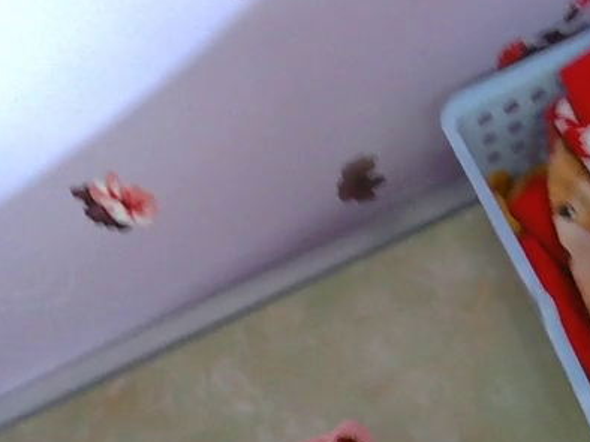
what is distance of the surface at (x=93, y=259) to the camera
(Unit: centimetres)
About 37.1 cm.
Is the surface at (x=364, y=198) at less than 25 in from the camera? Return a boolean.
True
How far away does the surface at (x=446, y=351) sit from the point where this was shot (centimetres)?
About 31.4 cm.
